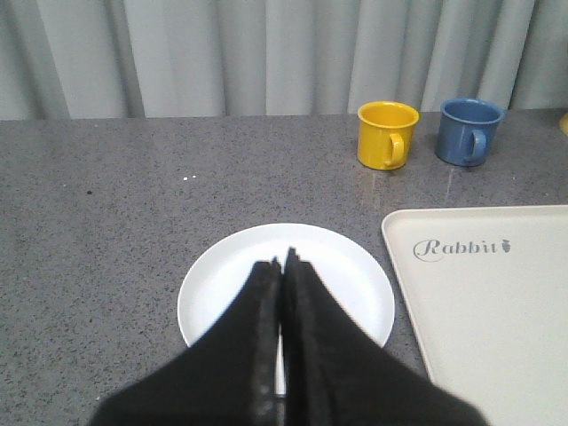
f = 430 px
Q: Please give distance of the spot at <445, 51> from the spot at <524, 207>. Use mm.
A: Straight line: 289 mm.
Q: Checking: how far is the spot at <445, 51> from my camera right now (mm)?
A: Close to 654 mm.
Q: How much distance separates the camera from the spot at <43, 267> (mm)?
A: Its depth is about 435 mm.
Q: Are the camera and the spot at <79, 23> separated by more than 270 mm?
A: yes
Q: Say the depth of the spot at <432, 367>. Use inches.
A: Depth: 13.2 in.
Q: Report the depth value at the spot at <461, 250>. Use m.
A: The camera is 0.440 m from the spot at <461, 250>.
